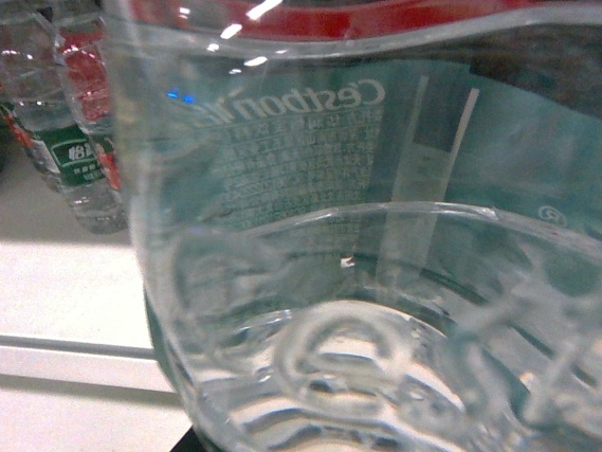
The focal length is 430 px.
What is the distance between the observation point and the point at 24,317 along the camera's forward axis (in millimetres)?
350

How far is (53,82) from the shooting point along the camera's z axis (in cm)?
33.9

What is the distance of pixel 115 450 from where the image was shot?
0.510 m

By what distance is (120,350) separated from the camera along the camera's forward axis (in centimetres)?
31.9

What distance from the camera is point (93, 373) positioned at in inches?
12.74

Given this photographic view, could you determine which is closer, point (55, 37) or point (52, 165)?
point (55, 37)

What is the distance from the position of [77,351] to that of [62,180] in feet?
0.517

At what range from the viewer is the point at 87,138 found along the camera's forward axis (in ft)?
1.124

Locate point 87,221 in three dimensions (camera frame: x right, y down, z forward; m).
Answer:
(-0.209, -0.004, 0.423)

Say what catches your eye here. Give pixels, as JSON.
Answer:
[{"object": "dark green label", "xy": [397, 246]}]

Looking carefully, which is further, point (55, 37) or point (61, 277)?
point (61, 277)

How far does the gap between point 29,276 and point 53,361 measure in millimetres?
104

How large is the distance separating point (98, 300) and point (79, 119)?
146mm

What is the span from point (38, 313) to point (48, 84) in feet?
0.605

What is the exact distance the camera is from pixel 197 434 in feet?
0.266

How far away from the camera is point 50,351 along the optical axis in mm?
324

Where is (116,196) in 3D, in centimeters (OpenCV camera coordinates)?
(-17.2, -2.7, 40.3)
